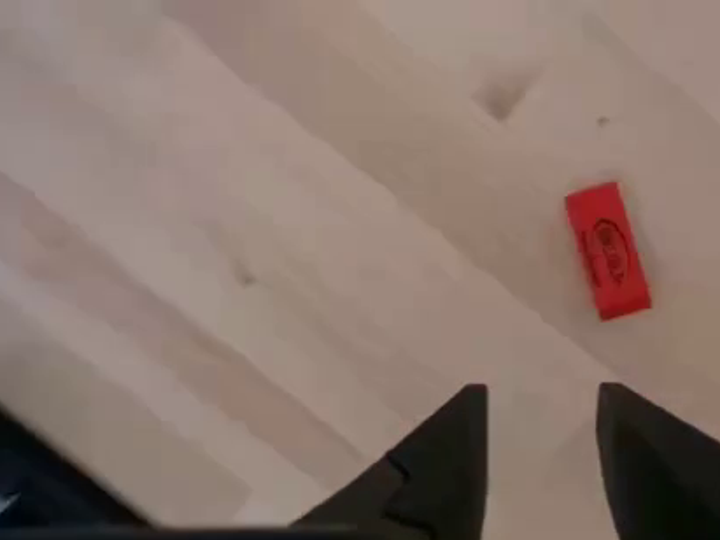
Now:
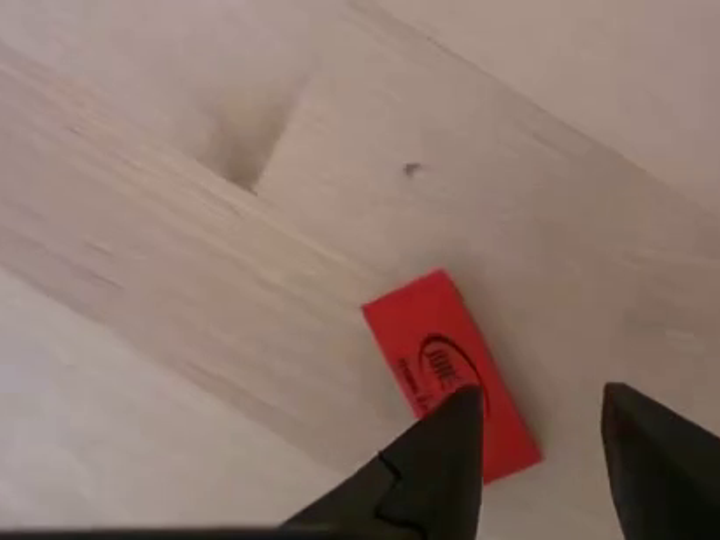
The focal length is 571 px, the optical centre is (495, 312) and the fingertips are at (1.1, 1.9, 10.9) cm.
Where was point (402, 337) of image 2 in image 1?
[584, 218]
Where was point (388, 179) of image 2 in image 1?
[587, 125]
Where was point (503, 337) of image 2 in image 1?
[640, 227]
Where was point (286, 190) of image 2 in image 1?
[524, 125]
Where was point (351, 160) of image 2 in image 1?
[568, 111]
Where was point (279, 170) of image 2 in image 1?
[521, 113]
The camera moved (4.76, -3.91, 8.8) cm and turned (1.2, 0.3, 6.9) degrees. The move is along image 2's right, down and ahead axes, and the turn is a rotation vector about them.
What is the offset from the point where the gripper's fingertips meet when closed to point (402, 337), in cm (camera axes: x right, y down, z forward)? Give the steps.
Same point in image 1: (584, 218)
Lens distortion: small
With the camera's turn undone = (584, 218) rotated by (-1.2, -0.3, -6.9) degrees = (569, 221)
Shift in x = 569 - 402 = 167 px
Pixels from centre = 569 - 495 = 74 px
Depth = (focal length * move right - pixels from centre * move ahead) / shift = (571 * 4.76 - 74 * 8.8) / 167 = (2717.96 - 651.2) / 167 = 2066.76 / 167 = 12.4 cm
Right of the camera = (x - centre x) * depth / focal length = (402 - 495) * 12.4 / 571 = -2.0 cm
Down from the camera = (y - centre y) * depth / focal length = (337 - 312) * 12.4 / 571 = 0.5 cm
From the fingertips = (right, down, depth) - fingertips = (-2.0, 0.5, 12.4) - (1.1, 1.9, 10.9) = (-3.1, -1.4, 1.5) cm
Between the fingers? no
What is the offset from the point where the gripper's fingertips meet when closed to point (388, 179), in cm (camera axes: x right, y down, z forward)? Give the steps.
Same point in image 1: (587, 125)
Lens distortion: small
With the camera's turn undone = (587, 125) rotated by (-1.2, -0.3, -6.9) degrees = (561, 129)
Shift in x = 561 - 388 = 173 px
Pixels from centre = 561 - 495 = 66 px
Depth = (focal length * move right - pixels from centre * move ahead) / shift = (571 * 4.76 - 66 * 8.8) / 173 = (2717.96 - 580.8) / 173 = 2137.16 / 173 = 12.4 cm
Right of the camera = (x - centre x) * depth / focal length = (388 - 495) * 12.4 / 571 = -2.3 cm
Down from the camera = (y - centre y) * depth / focal length = (179 - 312) * 12.4 / 571 = -2.9 cm
From the fingertips = (right, down, depth) - fingertips = (-2.3, -2.9, 12.4) - (1.1, 1.9, 10.9) = (-3.4, -4.8, 1.5) cm
Between the fingers? no
